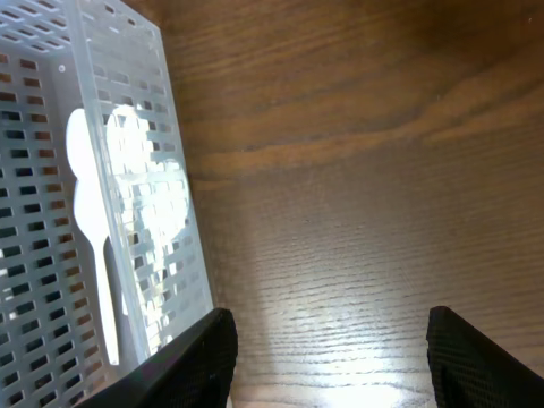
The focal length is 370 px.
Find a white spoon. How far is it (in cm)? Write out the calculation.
Pixel: (91, 217)
Opposite edges: (70, 115), (118, 357)
Span in the image = √((118 - 70)² + (357 - 115)²) = 247 px
Actual span ≈ 20.3 cm
Depth = focal length × actual span / span in the image = 370 × 20.3 / 247 = 30.4 cm
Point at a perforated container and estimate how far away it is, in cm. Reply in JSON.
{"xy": [35, 69], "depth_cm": 28.1}
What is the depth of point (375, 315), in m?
0.266
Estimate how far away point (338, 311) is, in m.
0.272
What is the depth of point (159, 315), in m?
0.223
